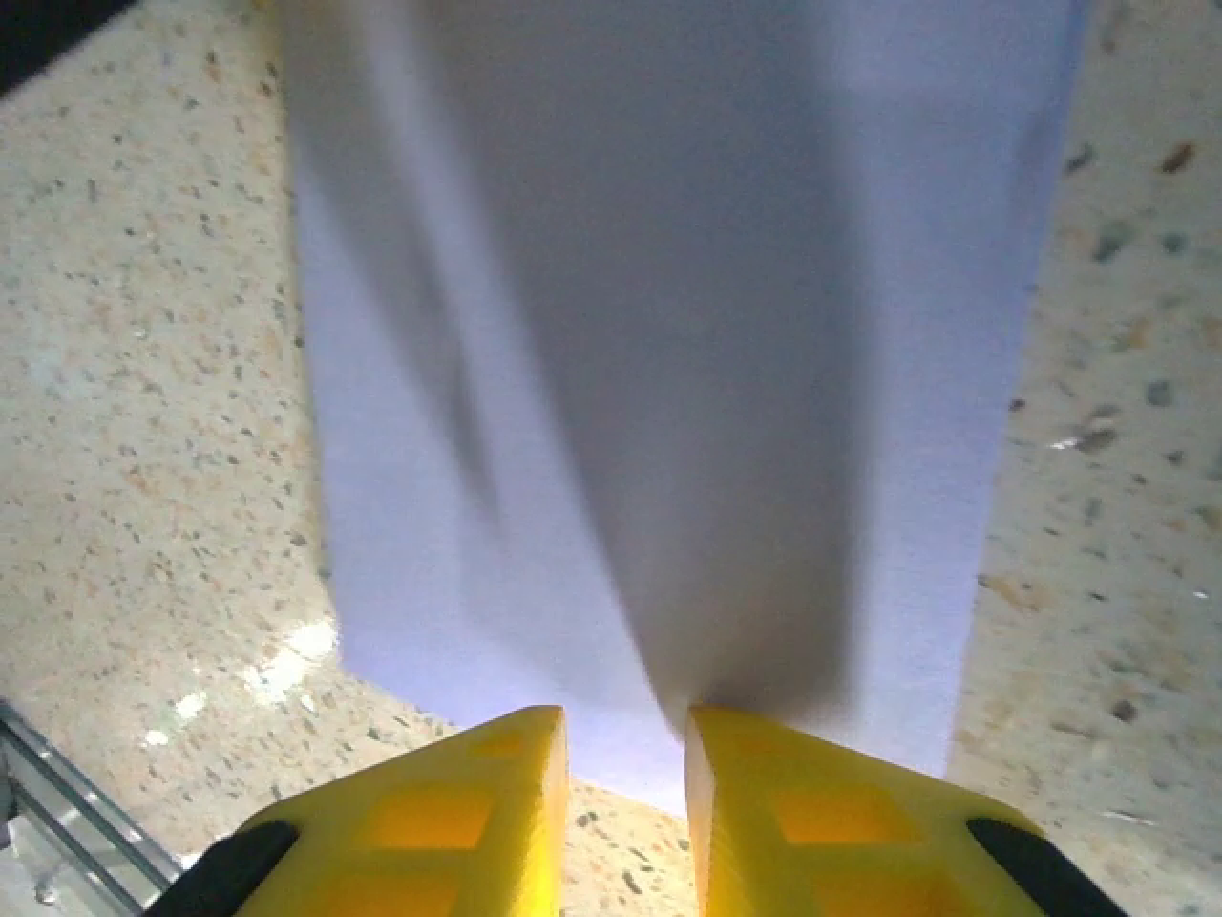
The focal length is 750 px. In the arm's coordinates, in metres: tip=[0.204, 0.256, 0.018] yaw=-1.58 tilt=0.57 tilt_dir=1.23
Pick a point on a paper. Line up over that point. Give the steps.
Paper: at (663, 276)
Going straight down, the gripper lands at: (656, 710)
Gap right in the image ~ 0.001 m
Gap up in the image ~ 0.056 m
Image right, in the arm's axes = (cos(yaw), sin(yaw)) = (cos(-1.58), sin(-1.58)) = (-0.009, -1.000)
Image up, in the arm's axes = (-sin(yaw), cos(yaw)) = (1.000, -0.009)
Move = gap right * image right + gap up * image up = 0.001 * (-0.009, -1.000) + 0.056 * (1.000, -0.009) = (0.056, -0.002) m
Target = tip + move = (0.204, 0.256) + (0.056, -0.002) = (0.260, 0.254) m
Length of the move = sqrt(0.056**2 + (-0.002)**2) = 0.056 m
Lined up before moving (within 0.02 m)? 0.056 >= 0.02, so no
